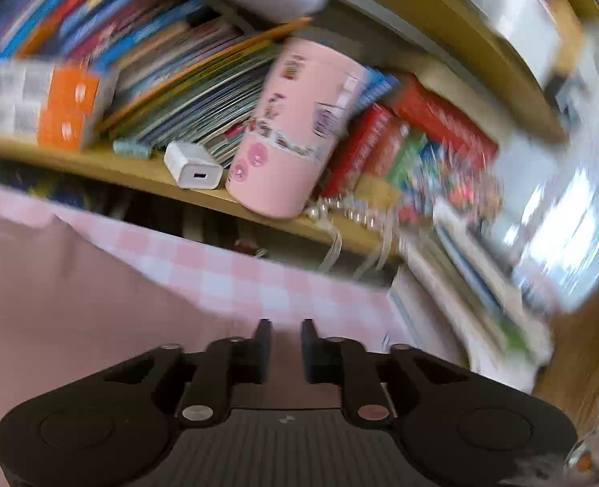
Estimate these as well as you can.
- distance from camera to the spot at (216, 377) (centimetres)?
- Its depth is about 6.8 centimetres.
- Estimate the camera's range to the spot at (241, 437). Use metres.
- Somewhere near 0.047 metres.
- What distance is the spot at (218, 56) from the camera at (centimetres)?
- Looks like 24.4 centimetres.
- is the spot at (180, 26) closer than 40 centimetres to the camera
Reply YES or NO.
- YES.
